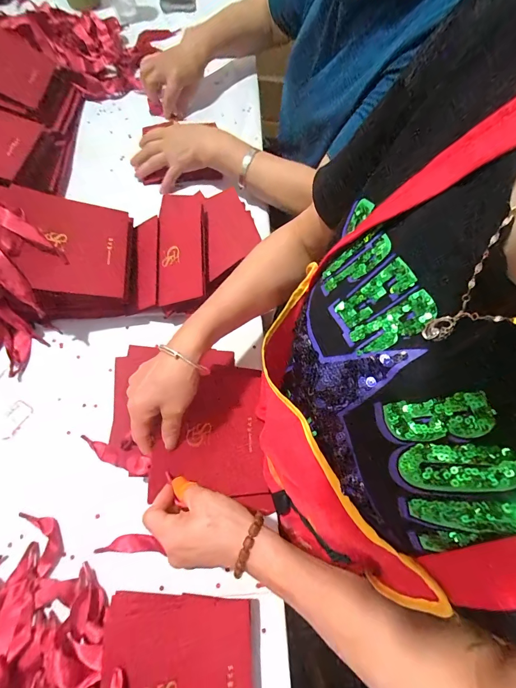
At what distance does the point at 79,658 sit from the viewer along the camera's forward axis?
0.990ft

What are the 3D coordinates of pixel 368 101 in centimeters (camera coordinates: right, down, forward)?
(14.6, -31.9, 42.3)

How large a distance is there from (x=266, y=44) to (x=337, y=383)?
2.772 feet

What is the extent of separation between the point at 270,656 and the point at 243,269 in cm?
41.8

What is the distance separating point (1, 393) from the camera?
423 millimetres

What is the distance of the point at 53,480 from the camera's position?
0.39 m

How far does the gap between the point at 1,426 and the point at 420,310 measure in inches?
19.49

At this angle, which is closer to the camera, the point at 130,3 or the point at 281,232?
the point at 281,232

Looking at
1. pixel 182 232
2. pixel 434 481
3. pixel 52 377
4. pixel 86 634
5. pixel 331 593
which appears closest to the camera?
pixel 434 481

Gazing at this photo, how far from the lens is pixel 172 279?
572 millimetres

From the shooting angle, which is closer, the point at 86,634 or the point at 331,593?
the point at 331,593

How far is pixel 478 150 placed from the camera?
144 millimetres

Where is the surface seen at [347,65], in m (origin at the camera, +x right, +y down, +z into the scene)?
(0.124, -0.386, 0.446)

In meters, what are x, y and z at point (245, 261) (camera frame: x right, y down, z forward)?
(-0.013, -0.092, 0.359)

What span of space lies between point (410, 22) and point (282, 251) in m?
0.32

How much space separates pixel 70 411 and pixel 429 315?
0.44m

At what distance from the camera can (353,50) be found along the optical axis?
442 millimetres

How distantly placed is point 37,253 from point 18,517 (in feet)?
1.02

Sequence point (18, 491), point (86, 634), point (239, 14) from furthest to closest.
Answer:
point (239, 14) > point (18, 491) > point (86, 634)

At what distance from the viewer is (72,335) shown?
0.46 metres

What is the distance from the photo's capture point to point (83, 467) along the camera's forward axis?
15.78 inches

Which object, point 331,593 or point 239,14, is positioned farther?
point 239,14

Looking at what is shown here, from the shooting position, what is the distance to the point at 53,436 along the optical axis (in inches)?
16.15
